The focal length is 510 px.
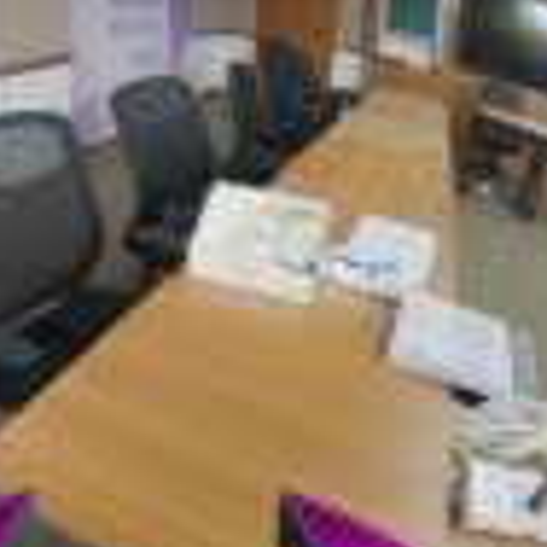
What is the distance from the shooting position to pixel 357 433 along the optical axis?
614 mm

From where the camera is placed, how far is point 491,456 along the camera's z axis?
0.60m

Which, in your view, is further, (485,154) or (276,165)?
(485,154)

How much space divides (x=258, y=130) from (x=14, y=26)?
1.50 m

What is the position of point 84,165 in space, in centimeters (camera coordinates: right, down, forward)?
(-49.2, -29.5, 127.2)

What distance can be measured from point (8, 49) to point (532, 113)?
514.0 cm

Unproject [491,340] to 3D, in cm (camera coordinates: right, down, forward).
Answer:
(37.7, 10.5, 80.6)

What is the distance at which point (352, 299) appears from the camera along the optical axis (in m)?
0.89

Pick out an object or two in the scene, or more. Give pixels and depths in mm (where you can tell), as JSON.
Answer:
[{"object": "long wooden table", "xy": [241, 416], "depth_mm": 612}, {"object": "cable", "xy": [514, 433]}]

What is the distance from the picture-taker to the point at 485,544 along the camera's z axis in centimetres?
48.6

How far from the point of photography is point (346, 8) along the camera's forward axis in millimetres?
5197

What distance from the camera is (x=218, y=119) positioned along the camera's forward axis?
470.1 centimetres

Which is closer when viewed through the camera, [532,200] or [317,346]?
[317,346]

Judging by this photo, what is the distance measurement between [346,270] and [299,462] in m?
0.43

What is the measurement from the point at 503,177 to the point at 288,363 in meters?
4.72

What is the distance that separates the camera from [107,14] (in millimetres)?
3275

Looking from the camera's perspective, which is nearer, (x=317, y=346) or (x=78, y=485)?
(x=78, y=485)

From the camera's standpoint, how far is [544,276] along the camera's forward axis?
9.733 ft
